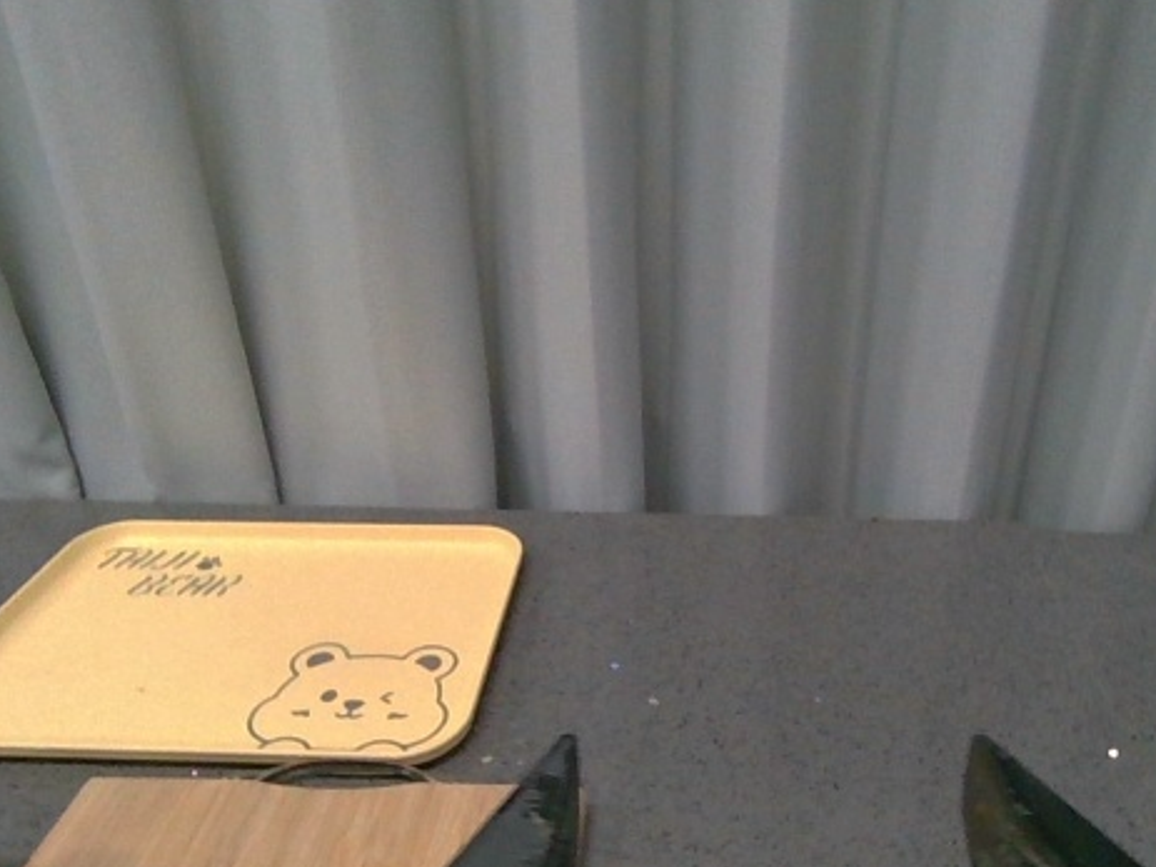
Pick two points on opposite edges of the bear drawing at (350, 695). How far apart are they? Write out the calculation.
True size ≈ 9.5 cm
Edges: (271, 694), (441, 698)
Size in pixels = √((441 - 271)² + (698 - 694)²) = 170 px
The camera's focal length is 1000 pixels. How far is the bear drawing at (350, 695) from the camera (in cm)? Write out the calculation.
Distance = focal length · true size / size in pixels = 1000 · 9.5 / 170 = 55.9 cm
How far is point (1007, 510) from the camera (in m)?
0.756
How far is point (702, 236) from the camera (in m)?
0.658
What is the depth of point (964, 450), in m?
0.697
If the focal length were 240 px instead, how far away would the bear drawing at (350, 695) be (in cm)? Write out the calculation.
Distance = focal length · true size / size in pixels = 240 · 9.5 / 170 = 13.4 cm
